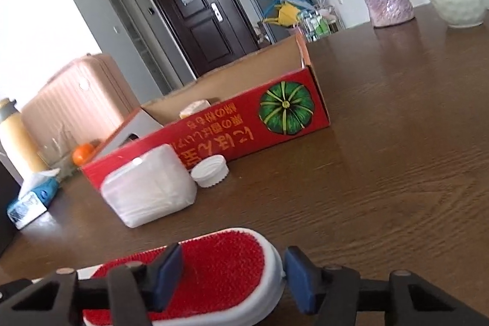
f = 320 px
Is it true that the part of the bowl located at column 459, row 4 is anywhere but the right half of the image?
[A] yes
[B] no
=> [B]
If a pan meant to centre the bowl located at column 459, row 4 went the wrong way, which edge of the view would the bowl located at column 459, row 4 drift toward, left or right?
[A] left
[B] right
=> [B]
